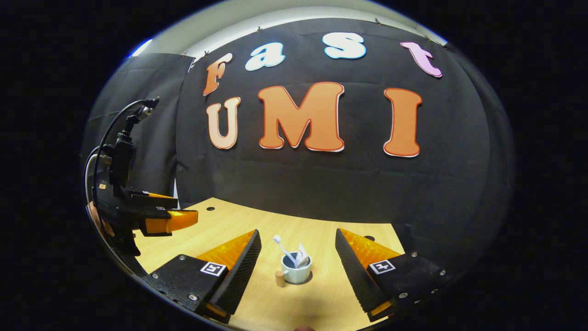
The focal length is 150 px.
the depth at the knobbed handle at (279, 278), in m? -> 0.294 metres
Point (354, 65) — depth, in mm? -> 433 millimetres
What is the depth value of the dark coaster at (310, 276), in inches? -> 13.1 inches
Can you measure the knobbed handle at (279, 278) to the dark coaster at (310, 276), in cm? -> 10.5 centimetres
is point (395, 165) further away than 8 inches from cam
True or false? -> True
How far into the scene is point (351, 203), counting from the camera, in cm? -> 63.7 centimetres
